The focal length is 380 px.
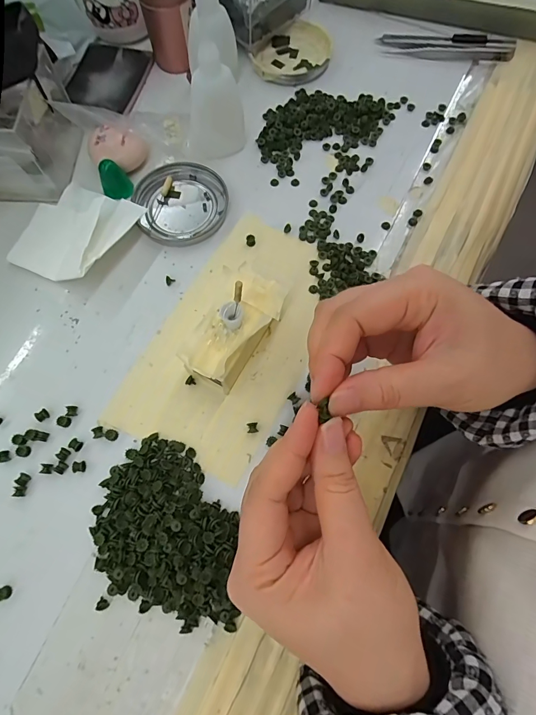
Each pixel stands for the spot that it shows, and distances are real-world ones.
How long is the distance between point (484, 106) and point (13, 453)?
0.482 m

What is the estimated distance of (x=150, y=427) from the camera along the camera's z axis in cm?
26.1

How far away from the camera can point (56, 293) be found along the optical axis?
0.296 meters

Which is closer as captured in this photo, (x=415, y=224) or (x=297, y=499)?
(x=297, y=499)

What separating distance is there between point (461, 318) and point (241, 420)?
0.151 meters

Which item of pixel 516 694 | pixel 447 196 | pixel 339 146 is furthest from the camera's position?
pixel 339 146

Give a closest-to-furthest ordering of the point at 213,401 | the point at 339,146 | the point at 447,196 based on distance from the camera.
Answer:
the point at 213,401 → the point at 447,196 → the point at 339,146

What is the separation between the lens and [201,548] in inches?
8.97

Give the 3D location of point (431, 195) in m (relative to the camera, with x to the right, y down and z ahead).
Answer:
(0.137, -0.136, 0.319)

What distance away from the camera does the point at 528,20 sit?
36.9 centimetres

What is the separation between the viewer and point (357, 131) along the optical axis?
1.124 ft

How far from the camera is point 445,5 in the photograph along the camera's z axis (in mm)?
377

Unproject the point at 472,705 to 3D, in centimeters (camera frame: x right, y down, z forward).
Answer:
(7.7, 13.1, 14.3)

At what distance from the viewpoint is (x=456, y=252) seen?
0.303m

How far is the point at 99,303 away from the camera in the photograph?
29.2 cm

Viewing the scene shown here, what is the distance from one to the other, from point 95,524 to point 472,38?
53.5 centimetres

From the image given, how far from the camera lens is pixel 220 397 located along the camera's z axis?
0.268m

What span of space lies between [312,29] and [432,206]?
236mm

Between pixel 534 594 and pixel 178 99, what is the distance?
1.536ft

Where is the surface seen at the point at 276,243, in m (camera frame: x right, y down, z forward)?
(0.007, -0.093, 0.310)

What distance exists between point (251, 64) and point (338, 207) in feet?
0.597

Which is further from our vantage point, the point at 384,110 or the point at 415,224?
the point at 384,110

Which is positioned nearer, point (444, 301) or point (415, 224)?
point (444, 301)
